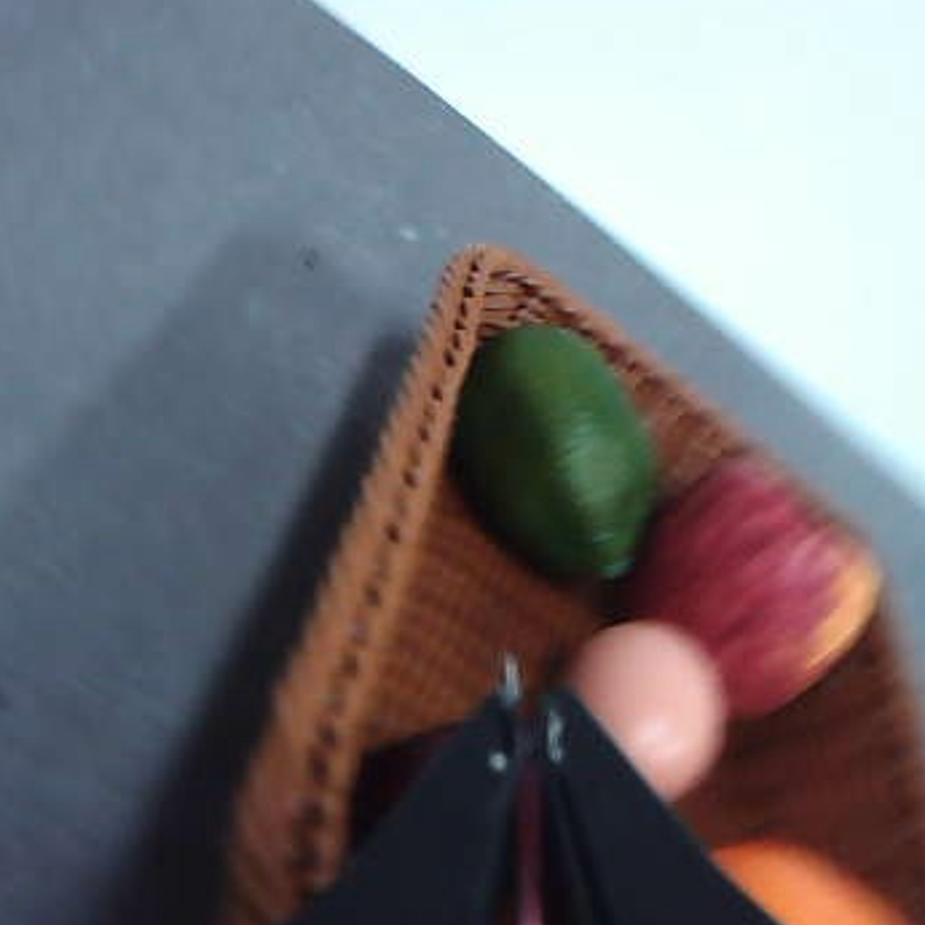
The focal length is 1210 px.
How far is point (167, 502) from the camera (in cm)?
31.5
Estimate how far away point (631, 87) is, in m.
0.701
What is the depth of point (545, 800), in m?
0.103
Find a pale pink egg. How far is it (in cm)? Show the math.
Pixel: (655, 703)
Opposite edges: (604, 631), (714, 763)
Size in the image = √((714 - 604)² + (763 - 631)²) = 172 px
Physical size ≈ 4.4 cm
Distance = focal length × physical size / size in the image = 1210 × 4.4 / 172 = 31.0 cm
